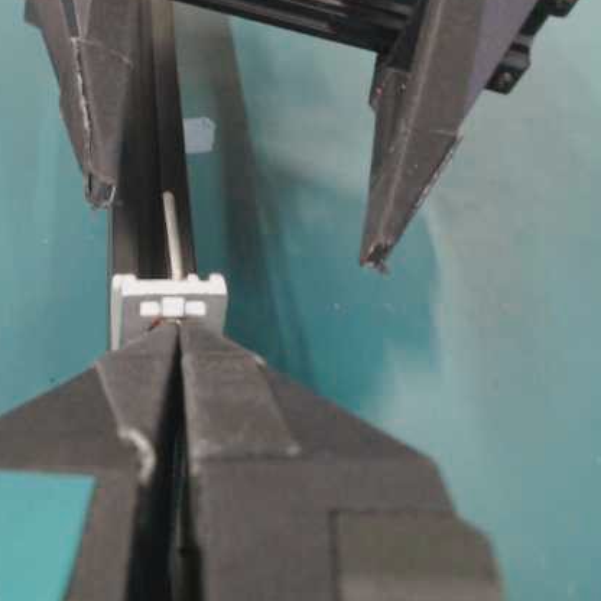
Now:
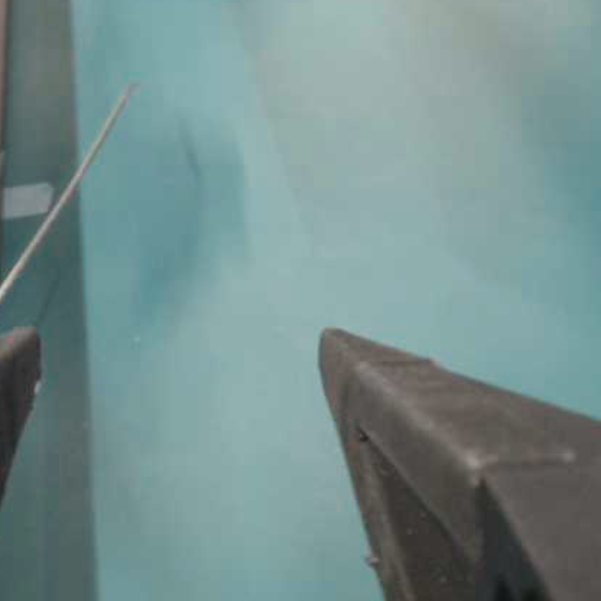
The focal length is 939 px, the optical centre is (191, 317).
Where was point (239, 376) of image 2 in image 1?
[467, 357]
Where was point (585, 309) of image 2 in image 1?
out of view
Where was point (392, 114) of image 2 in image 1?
[593, 68]
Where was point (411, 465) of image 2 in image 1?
on the gripper
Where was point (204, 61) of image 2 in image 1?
out of view
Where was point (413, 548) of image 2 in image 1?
on the gripper
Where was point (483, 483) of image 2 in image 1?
on the gripper
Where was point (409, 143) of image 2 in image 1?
out of view
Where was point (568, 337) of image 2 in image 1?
out of view
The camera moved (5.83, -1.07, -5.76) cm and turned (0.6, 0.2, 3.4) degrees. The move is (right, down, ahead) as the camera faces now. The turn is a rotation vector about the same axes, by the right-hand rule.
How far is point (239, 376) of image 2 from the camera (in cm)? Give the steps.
Match in image 1: (467, 357)
Lens distortion: small
Without the rotation = (467, 357) rotated by (-0.6, -0.2, -3.4) degrees = (466, 350)
Parallax in x = 466 - 239 = 227 px
Pixels from centre = 466 - 191 = 275 px
Depth = (focal length × move right - pixels from centre × move ahead) / parallax = (939 × 5.83 - 275 × (-5.76)) / 227 = (5474.37 - (-1584)) / 227 = 7058.37 / 227 = 31.1 cm
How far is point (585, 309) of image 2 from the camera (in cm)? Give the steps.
Match in image 1: out of view, so can't triangulate
Estimated depth ≈ 34.2 cm
